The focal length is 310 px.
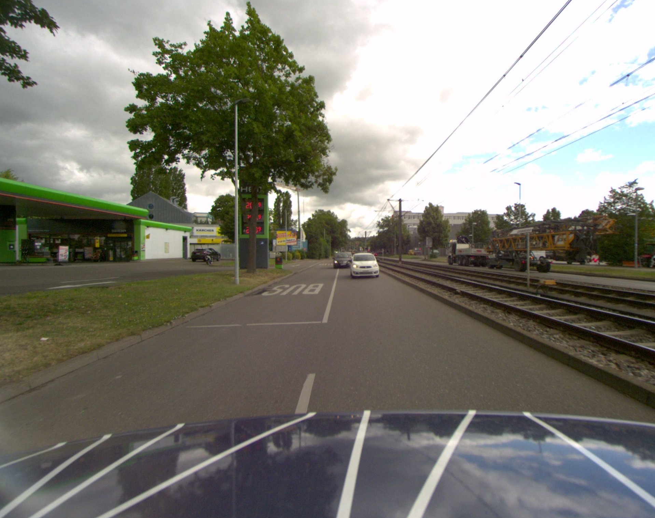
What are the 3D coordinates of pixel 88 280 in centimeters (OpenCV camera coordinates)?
(-1068, 94, 1585)

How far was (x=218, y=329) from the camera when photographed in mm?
7545

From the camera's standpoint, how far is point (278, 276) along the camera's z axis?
65.9 feet

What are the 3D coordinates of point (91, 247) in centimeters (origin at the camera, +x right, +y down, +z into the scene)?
(-2308, -118, 3445)

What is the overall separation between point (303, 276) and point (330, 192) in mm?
6427

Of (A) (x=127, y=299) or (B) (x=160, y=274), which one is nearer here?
(A) (x=127, y=299)

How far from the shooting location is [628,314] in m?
6.23

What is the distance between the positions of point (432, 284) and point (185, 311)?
358 inches

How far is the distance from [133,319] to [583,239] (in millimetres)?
21431

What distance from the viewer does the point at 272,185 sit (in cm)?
1780

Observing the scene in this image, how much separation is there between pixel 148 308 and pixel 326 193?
12.5 meters

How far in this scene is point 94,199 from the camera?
28.3 m

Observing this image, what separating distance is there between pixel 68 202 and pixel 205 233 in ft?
114

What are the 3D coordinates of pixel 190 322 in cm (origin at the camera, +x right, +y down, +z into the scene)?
(-326, 155, 813)

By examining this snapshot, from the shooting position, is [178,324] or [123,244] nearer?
[178,324]

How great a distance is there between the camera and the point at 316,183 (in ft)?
64.3

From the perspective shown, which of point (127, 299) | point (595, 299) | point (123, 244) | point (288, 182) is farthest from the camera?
point (123, 244)

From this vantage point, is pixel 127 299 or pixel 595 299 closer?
pixel 595 299

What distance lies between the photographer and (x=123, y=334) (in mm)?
6614

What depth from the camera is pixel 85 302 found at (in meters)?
9.03

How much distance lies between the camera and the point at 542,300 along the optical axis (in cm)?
868

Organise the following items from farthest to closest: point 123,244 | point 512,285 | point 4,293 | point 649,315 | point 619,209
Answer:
point 123,244 > point 619,209 > point 512,285 > point 4,293 > point 649,315

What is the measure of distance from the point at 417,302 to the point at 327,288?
20.1 ft
